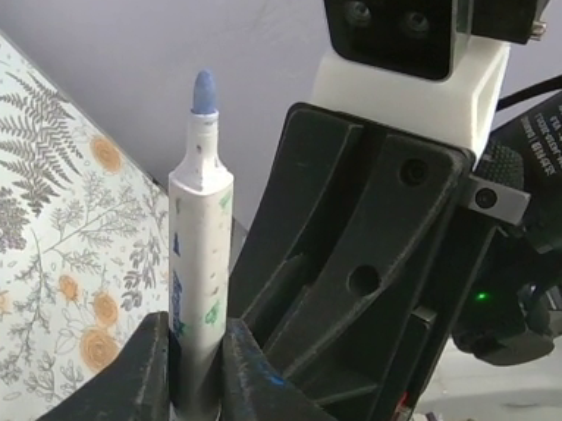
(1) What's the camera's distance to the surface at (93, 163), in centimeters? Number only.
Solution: 53.8
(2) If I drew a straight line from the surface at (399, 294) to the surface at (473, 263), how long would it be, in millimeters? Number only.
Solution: 27
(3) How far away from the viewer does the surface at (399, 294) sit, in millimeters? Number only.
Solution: 176
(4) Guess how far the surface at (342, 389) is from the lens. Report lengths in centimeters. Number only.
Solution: 17.7
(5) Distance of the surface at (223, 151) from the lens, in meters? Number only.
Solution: 0.653
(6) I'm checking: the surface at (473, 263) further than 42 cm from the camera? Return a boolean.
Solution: false
